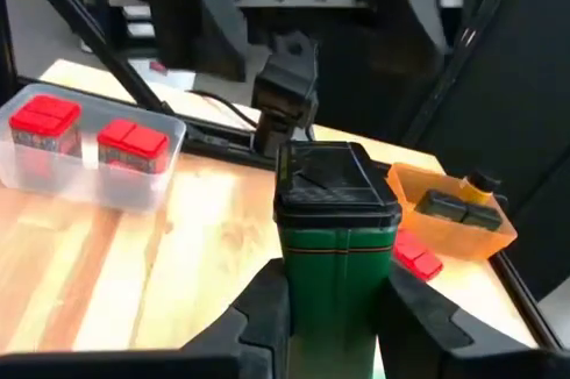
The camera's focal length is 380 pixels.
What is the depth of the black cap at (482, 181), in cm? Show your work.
Actual size ≈ 4.1 cm
Endpoints: (470, 174), (495, 188)
Apparent size = √((495 - 470)² + (188 - 174)²) = 29 px
Depth = focal length × actual size / apparent size = 380 × 4.1 / 29 = 53.7 cm
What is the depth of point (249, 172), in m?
0.564
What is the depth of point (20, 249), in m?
0.358
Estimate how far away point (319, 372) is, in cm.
10.1
